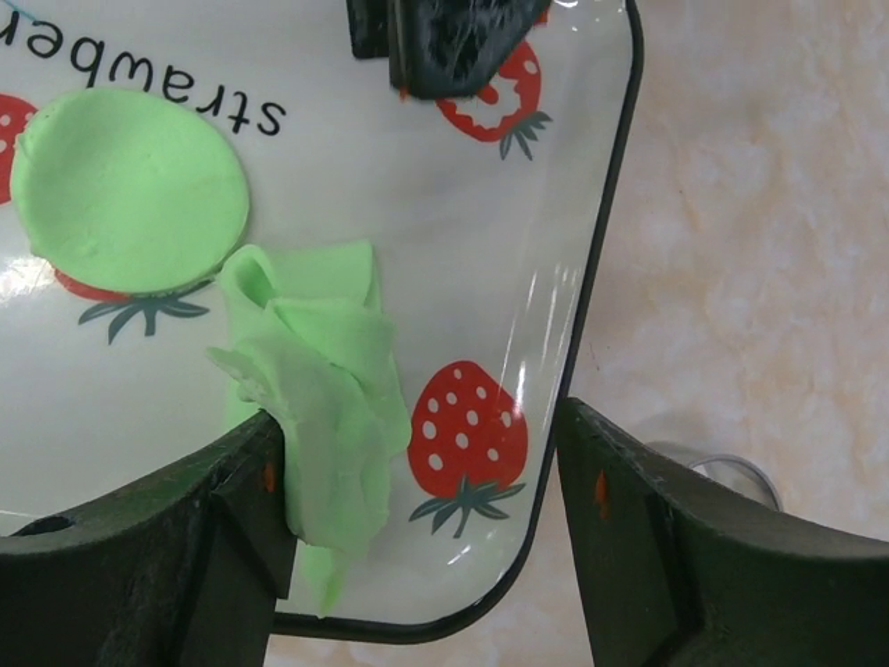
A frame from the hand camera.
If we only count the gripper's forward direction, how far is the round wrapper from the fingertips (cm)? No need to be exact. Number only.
8
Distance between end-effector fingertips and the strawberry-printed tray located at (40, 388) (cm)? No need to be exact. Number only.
12
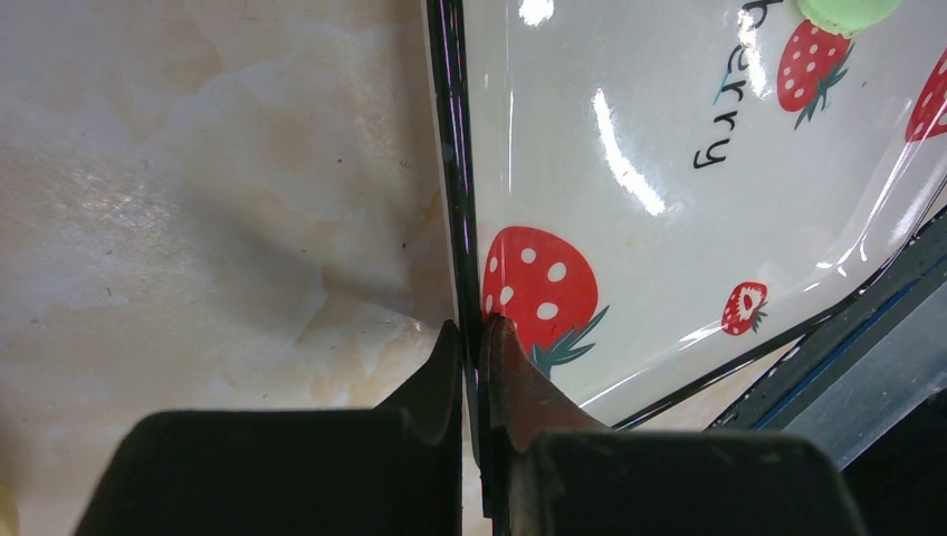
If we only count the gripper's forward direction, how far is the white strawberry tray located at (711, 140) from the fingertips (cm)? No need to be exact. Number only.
5
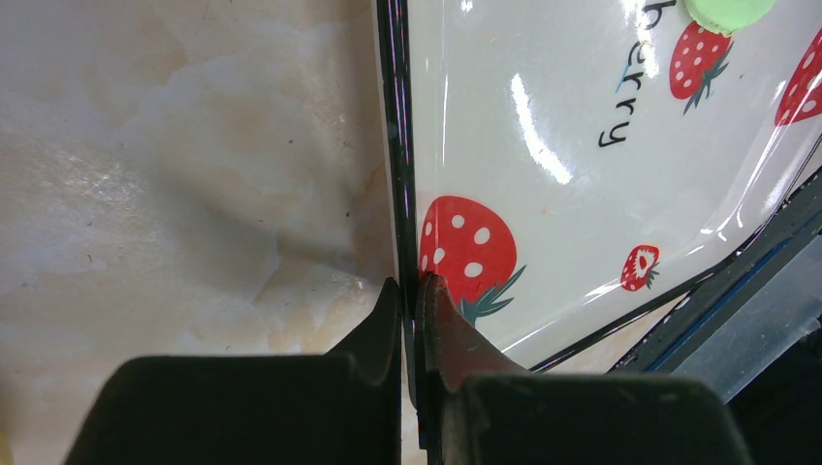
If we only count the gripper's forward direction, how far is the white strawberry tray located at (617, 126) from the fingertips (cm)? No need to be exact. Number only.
6
